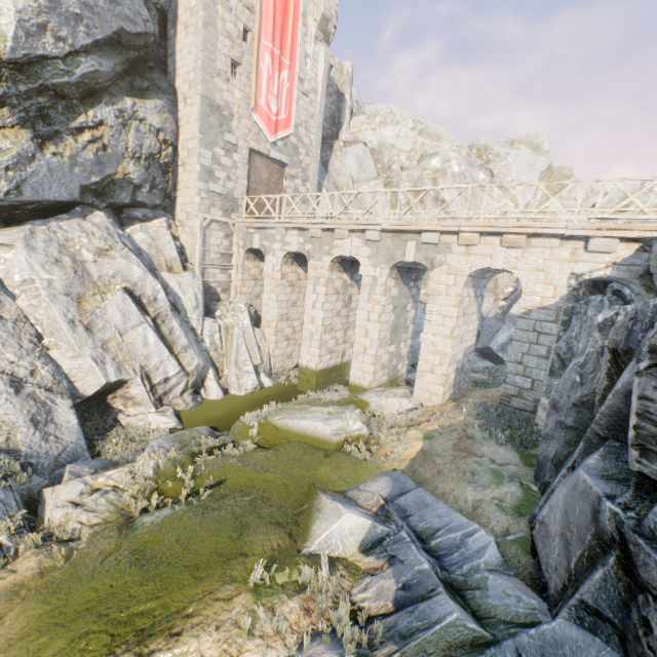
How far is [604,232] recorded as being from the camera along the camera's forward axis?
29.6 feet

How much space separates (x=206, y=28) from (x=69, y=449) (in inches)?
718

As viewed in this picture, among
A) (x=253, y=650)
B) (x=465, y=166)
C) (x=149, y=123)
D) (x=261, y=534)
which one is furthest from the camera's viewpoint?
(x=465, y=166)

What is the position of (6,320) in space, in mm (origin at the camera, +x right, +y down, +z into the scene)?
(-10057, -241, 10266)

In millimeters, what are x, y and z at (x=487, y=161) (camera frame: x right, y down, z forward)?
(14598, -15353, 30234)

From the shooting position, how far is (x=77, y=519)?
24.0 feet

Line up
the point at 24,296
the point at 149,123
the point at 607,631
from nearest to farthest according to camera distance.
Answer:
the point at 607,631 → the point at 24,296 → the point at 149,123

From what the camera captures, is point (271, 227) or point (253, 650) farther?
point (271, 227)

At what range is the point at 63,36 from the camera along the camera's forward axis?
36.5ft

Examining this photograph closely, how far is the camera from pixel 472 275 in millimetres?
11914

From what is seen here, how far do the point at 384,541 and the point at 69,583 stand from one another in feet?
18.7

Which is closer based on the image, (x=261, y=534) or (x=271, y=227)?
(x=261, y=534)

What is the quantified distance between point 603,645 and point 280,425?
8.15 metres

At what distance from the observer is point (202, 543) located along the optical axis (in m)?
6.16

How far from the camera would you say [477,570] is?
227 inches

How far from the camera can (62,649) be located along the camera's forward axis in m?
4.76

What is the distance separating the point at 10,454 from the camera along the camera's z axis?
882 centimetres

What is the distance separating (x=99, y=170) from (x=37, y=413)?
30.9ft

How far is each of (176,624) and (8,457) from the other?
24.4 feet

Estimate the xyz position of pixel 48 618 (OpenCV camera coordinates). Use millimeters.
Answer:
(-4471, 4635, 5250)

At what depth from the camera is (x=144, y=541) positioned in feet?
21.4

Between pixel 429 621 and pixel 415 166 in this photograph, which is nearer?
pixel 429 621

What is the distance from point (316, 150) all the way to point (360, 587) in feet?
76.8
